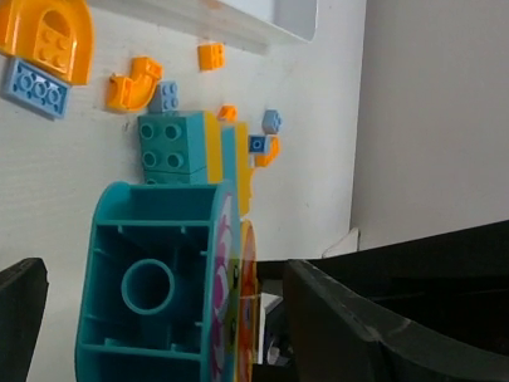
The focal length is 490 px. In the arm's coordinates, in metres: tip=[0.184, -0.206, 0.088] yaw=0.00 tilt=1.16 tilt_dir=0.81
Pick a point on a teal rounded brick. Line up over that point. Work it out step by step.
Teal rounded brick: pixel (153, 299)
Where the gripper would land: (170, 269)
Offset right in the picture ≈ -0.019 m
Offset up in the picture ≈ -0.002 m
Picture right, in the arm's axes = (cos(yaw), sin(yaw)) = (cos(0.00), sin(0.00)) = (1.000, 0.000)
Picture up, in the arm's axes = (-sin(yaw), cos(yaw)) = (0.000, 1.000)
Move = offset right × picture right + offset up × picture up = -0.019 × (1.000, 0.000) + (-0.002) × (0.000, 1.000) = (-0.019, -0.002) m
Goal = tip + move = (0.184, -0.206) + (-0.019, -0.002) = (0.165, -0.208) m
Length of the move = √((-0.019)² + (-0.002)²) = 0.019 m
Lined up before moving (within 0.02 m)? 0.019 < 0.02, so yes
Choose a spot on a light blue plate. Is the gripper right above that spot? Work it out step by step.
Light blue plate: pixel (37, 89)
Where the gripper would land: (170, 269)
Offset right in the picture ≈ 0.028 m (measured parallel to the ground, though from here the point appears left of the landing spot)
Offset up in the picture ≈ 0.060 m
Picture right, in the arm's axes = (cos(yaw), sin(yaw)) = (cos(0.00), sin(0.00)) = (1.000, 0.000)
Picture up, in the arm's axes = (-sin(yaw), cos(yaw)) = (0.000, 1.000)
Move = offset right × picture right + offset up × picture up = 0.028 × (1.000, 0.000) + 0.060 × (0.000, 1.000) = (0.028, 0.060) m
Goal = tip + move = (0.184, -0.206) + (0.028, 0.060) = (0.212, -0.146) m
Length of the move = √(0.028² + 0.060²) = 0.066 m
Lined up (within 0.02 m)? 0.066 ≥ 0.02, so no
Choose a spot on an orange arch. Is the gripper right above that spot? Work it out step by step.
Orange arch: pixel (52, 23)
Where the gripper would land: (170, 269)
Offset right in the picture ≈ 0.036 m (measured parallel to the ground, though from here the point appears left of the landing spot)
Offset up in the picture ≈ 0.088 m
Picture right, in the arm's axes = (cos(yaw), sin(yaw)) = (cos(0.00), sin(0.00)) = (1.000, 0.000)
Picture up, in the arm's axes = (-sin(yaw), cos(yaw)) = (0.000, 1.000)
Move = offset right × picture right + offset up × picture up = 0.036 × (1.000, 0.000) + 0.088 × (0.000, 1.000) = (0.036, 0.088) m
Goal = tip + move = (0.184, -0.206) + (0.036, 0.088) = (0.220, -0.118) m
Length of the move = √(0.036² + 0.088²) = 0.095 m
Lined up (within 0.02 m)? 0.095 ≥ 0.02, so no
